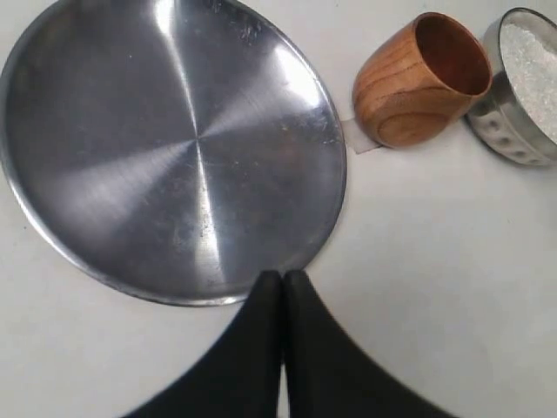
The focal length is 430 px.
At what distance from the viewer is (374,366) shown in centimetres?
7.3

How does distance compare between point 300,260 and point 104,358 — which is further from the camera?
point 300,260

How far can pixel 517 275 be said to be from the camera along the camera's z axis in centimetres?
35.5

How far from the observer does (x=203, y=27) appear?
27.9 centimetres

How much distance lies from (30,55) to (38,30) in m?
0.02

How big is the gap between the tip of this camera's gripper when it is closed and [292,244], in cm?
14.0

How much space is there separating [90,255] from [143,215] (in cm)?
3.4

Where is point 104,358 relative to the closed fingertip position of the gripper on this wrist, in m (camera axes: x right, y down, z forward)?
(-0.082, 0.047, 0.084)

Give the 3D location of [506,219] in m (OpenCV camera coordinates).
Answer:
(0.199, 0.026, 0.373)

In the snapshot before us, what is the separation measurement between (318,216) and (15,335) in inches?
6.72

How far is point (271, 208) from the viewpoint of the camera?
0.864ft

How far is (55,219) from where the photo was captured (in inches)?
8.05

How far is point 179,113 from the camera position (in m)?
0.26

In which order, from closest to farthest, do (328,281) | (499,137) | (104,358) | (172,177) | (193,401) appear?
(193,401) → (104,358) → (172,177) → (328,281) → (499,137)

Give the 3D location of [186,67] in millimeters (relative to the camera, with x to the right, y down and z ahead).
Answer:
(-57, -77, 271)

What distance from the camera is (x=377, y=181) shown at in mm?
319

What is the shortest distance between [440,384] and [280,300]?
0.786 ft

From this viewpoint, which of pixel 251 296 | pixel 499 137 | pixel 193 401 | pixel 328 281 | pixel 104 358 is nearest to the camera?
pixel 193 401

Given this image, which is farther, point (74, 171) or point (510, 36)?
point (510, 36)

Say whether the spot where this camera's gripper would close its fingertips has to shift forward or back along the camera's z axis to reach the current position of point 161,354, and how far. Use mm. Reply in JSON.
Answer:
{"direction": "forward", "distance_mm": 95}

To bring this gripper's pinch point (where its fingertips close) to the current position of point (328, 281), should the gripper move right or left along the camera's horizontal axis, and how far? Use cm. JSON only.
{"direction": "right", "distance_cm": 3.1}

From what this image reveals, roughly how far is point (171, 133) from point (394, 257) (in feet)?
0.57

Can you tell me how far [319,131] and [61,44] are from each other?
0.532ft

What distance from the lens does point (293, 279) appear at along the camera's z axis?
10.8 centimetres

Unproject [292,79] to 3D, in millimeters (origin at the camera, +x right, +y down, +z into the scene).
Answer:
(11, -76, 297)

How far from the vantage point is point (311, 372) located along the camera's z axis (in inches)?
2.76
